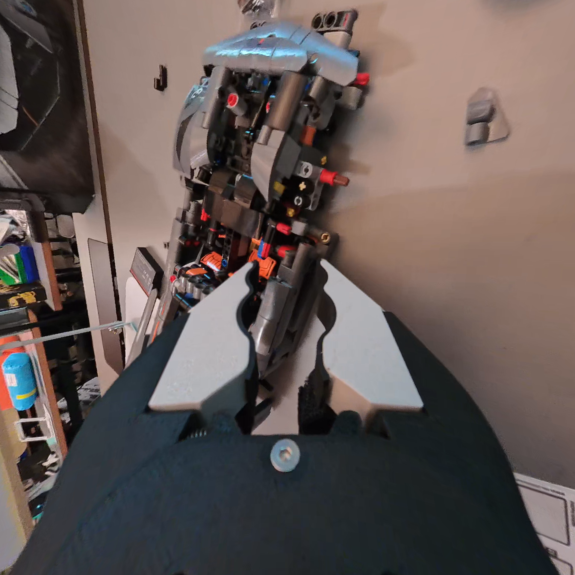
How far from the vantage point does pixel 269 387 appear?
0.709 ft

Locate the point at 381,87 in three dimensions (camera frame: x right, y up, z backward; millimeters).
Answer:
(49, 105, -127)

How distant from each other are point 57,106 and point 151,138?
0.188m

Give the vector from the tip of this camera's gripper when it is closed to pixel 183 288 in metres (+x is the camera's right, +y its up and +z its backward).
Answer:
(-0.077, -0.016, -0.025)

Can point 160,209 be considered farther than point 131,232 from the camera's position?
No

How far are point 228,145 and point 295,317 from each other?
4.59 inches

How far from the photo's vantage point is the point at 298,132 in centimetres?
12.0

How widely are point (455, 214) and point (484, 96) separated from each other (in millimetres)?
49

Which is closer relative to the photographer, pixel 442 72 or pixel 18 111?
pixel 442 72

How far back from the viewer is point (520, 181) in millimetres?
103

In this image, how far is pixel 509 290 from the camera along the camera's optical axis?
111 millimetres

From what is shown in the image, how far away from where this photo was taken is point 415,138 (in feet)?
0.400

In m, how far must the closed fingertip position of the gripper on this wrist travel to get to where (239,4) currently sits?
0.169

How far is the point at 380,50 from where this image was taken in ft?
0.406

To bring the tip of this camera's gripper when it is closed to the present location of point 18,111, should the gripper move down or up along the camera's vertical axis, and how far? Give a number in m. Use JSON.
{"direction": "up", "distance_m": 0.199}

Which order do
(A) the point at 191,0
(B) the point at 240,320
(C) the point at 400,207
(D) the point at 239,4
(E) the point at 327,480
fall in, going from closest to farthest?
(E) the point at 327,480, (B) the point at 240,320, (C) the point at 400,207, (D) the point at 239,4, (A) the point at 191,0

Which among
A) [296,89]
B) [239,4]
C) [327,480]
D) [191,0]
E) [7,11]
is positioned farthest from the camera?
[7,11]

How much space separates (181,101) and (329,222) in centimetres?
18.9

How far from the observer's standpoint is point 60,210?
38.8 centimetres

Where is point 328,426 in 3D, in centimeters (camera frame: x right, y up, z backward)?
(2.9, -9.8, -17.1)

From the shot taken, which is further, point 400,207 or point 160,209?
point 160,209

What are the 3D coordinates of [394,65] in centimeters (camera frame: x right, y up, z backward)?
(5.4, 11.2, -12.2)

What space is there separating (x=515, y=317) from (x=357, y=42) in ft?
0.528

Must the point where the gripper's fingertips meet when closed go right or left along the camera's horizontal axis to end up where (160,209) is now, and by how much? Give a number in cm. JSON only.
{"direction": "left", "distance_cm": 14.4}

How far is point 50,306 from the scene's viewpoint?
1.343m

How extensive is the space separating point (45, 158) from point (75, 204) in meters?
0.075

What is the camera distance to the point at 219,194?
0.153m
